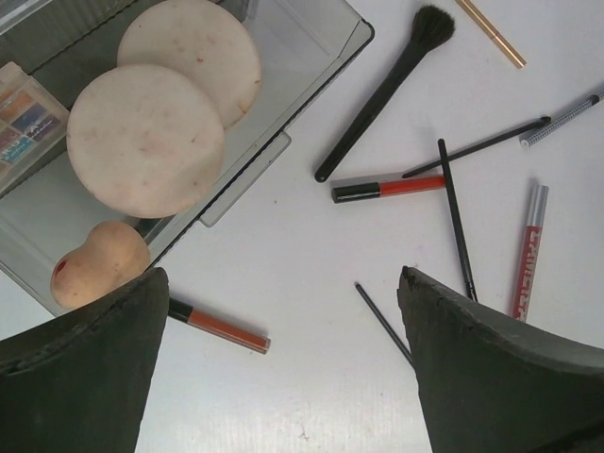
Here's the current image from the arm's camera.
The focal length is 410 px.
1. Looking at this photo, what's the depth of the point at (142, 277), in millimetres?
126 millimetres
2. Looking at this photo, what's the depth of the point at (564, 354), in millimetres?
71 millimetres
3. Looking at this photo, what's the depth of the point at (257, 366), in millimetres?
321 millimetres
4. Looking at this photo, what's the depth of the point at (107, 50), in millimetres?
230 millimetres
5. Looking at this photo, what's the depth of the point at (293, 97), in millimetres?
338 millimetres
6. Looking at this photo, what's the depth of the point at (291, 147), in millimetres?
335 millimetres
